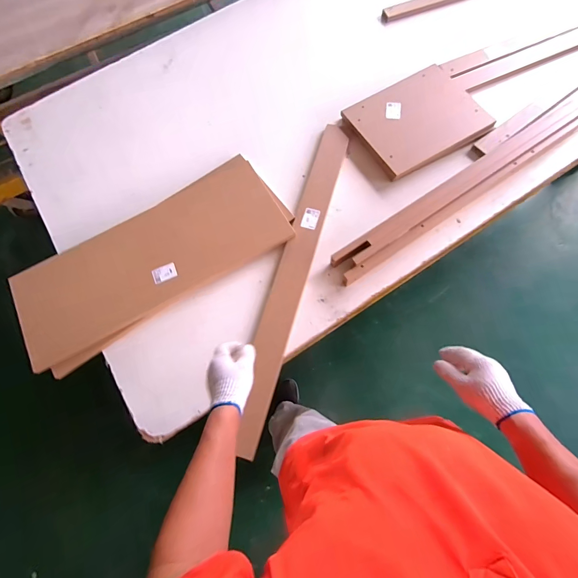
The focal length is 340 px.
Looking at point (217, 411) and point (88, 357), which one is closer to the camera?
point (217, 411)

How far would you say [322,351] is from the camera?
4.804 feet

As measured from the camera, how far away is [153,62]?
119.1 cm

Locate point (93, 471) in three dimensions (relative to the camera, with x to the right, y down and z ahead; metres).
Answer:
(-0.889, 0.831, 1.527)

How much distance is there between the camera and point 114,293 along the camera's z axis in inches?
37.69

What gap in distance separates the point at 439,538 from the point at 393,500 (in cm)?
5.2

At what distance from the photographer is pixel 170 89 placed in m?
1.179

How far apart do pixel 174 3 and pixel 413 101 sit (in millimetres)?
969

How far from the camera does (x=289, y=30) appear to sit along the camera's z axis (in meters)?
1.270

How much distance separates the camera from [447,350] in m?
0.630

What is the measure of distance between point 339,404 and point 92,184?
124.7 centimetres

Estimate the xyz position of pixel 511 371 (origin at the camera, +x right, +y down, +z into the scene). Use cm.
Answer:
(105.9, 39.2, 159.7)

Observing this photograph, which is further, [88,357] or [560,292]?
[560,292]

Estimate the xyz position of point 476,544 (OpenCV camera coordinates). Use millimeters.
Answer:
(132, 181, 237)

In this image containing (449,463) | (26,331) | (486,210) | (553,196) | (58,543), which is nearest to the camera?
(449,463)

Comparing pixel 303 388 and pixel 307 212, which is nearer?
pixel 307 212

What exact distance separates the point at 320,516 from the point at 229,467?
24.7cm

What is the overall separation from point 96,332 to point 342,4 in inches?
59.73

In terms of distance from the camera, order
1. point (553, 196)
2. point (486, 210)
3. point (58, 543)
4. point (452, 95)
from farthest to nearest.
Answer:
1. point (553, 196)
2. point (58, 543)
3. point (452, 95)
4. point (486, 210)

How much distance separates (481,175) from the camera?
94.7 centimetres

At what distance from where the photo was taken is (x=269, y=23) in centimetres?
127.4

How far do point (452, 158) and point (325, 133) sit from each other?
38.4 cm

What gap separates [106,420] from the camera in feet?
5.169
